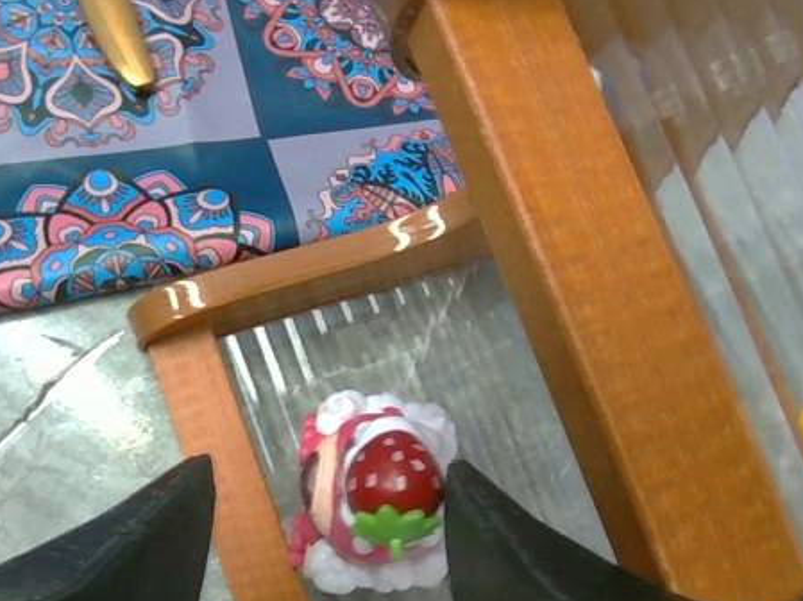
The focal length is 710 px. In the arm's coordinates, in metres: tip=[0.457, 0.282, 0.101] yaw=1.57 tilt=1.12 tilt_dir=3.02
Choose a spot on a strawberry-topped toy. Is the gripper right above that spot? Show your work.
Strawberry-topped toy: at (378, 453)
Going straight down, the gripper lands at: (310, 483)
Gap right in the picture ≈ 0.009 m
Gap up in the picture ≈ 0.004 m
Picture right, in the arm's axes = (cos(yaw), sin(yaw)) = (cos(1.57), sin(1.57)) = (0.001, 1.000)
Picture up, in the arm's axes = (-sin(yaw), cos(yaw)) = (-1.000, 0.001)
Move = gap right · picture right + gap up · picture up = 0.009 · (0.001, 1.000) + 0.004 · (-1.000, 0.001) = (-0.004, 0.009) m
New position = tip + move = (0.457, 0.282) + (-0.004, 0.009) = (0.453, 0.291) m
Distance to move = √((-0.004)² + 0.009²) = 0.010 m
Lined up (within 0.02 m)? 0.010 < 0.02, so yes
